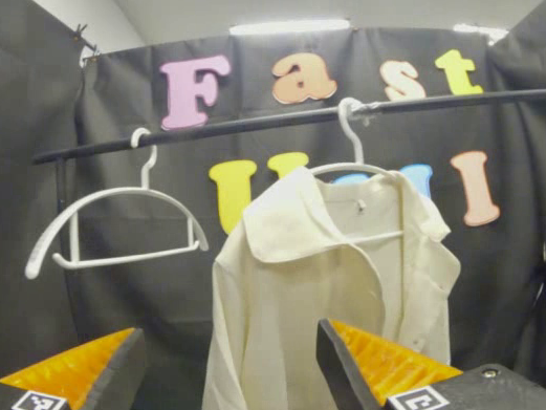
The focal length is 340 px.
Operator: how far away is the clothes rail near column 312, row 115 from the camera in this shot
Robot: 41.9 centimeters
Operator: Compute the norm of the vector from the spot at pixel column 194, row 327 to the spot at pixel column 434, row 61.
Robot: 138.7 centimeters
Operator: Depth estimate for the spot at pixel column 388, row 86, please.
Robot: 110.6 centimeters
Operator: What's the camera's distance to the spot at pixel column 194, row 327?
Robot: 96.8 centimeters
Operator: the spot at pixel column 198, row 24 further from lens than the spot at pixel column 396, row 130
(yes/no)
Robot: yes
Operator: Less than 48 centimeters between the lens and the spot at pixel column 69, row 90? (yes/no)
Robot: no
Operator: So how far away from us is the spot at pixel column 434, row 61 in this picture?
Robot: 110.7 centimeters
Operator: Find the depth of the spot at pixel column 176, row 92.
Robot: 117.2 centimeters
